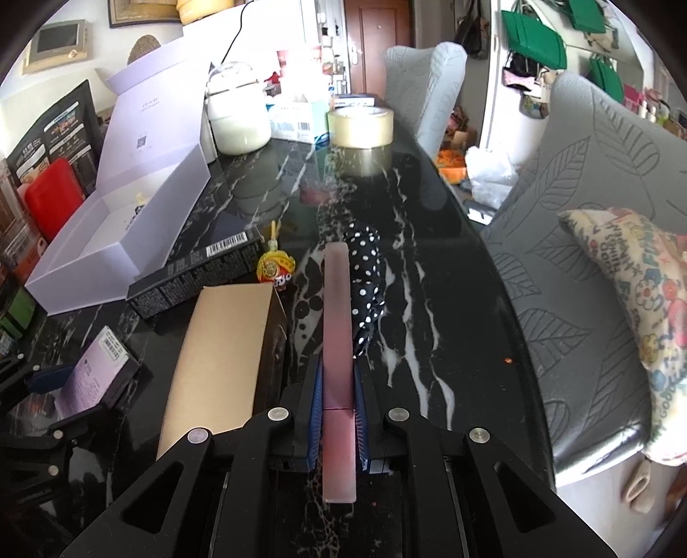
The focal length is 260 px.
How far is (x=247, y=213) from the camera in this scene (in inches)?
9.86

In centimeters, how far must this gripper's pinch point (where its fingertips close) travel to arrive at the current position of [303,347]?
3.2

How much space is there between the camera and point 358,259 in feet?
0.523

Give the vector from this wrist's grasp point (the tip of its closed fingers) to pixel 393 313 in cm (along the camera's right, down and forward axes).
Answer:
(3.3, -2.4, 3.4)

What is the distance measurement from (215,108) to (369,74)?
3688mm

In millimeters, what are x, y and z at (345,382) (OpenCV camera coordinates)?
(3, 39, 111)

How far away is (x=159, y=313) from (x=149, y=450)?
0.351ft

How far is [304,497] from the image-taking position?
98 millimetres

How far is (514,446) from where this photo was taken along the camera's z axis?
0.331 feet

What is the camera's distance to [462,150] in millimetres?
1686

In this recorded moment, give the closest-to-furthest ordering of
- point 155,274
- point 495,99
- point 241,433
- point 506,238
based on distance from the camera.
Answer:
point 241,433, point 155,274, point 506,238, point 495,99

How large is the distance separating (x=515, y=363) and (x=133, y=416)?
0.813ft

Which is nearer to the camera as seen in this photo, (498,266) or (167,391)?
(167,391)

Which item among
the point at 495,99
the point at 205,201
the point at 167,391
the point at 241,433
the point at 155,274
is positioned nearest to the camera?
the point at 241,433

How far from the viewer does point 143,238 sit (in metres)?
0.178

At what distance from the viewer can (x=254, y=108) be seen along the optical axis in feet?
1.062

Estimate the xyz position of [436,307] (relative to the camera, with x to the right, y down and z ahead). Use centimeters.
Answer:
(6.4, 0.9, 16.3)

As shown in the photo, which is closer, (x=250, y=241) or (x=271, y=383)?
(x=271, y=383)

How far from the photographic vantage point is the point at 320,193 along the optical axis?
0.263 meters

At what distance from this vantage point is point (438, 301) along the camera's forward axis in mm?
166

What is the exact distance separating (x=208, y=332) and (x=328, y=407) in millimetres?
67

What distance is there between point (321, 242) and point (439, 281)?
0.097 metres

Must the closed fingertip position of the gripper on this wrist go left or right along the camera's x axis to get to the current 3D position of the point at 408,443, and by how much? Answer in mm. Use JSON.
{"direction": "right", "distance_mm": 18}

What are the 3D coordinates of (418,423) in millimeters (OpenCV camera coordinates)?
(24, 39, 70)

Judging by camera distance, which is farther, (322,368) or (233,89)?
(233,89)

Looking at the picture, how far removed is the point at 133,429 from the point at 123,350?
0.056 metres

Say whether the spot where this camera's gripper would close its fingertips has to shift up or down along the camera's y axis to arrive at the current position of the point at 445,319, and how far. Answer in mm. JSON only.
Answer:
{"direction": "up", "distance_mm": 20}
